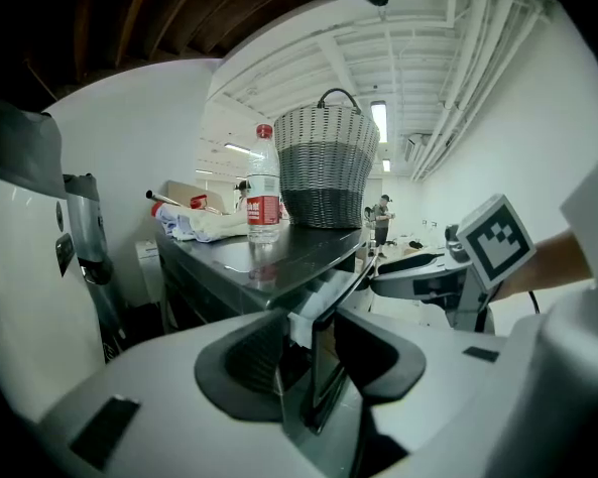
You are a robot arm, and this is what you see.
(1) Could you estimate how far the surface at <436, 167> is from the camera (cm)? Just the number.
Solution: 251.5
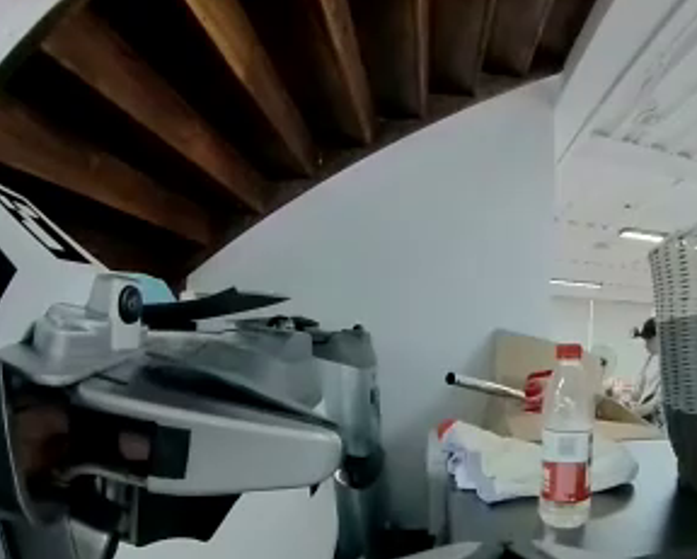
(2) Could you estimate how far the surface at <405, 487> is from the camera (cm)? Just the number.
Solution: 162.5
